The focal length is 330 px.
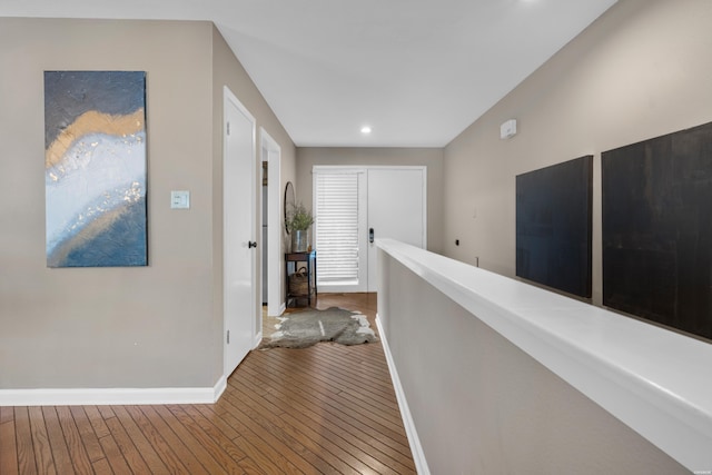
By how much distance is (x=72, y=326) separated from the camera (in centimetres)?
207

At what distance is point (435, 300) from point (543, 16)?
6.37 ft

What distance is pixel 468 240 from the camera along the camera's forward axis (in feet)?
13.8

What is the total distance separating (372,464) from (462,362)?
38.4 inches

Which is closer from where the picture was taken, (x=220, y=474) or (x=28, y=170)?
(x=220, y=474)

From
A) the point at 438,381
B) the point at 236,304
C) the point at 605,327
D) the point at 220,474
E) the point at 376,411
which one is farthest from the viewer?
the point at 236,304

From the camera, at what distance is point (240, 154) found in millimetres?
2656

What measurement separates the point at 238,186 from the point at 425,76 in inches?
71.1

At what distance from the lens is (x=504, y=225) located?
327 cm

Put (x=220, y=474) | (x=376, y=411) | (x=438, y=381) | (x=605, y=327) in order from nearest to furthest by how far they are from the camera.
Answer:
1. (x=605, y=327)
2. (x=438, y=381)
3. (x=220, y=474)
4. (x=376, y=411)

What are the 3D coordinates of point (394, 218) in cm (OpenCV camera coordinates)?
(62, -31, 538)

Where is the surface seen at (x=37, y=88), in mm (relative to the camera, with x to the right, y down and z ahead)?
(-1977, -925, 2051)

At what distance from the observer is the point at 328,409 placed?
6.63 feet

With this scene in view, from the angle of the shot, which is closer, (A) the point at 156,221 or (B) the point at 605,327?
(B) the point at 605,327

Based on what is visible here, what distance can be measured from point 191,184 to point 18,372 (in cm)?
160

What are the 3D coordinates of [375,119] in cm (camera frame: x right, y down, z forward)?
(23, -139, 390)

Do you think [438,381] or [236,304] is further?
[236,304]

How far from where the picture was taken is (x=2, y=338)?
207 cm

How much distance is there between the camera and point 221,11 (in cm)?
196

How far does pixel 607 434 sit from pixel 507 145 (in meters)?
3.23

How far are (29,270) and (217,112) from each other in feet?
5.03

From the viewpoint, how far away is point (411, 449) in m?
1.65

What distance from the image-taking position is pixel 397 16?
200 centimetres
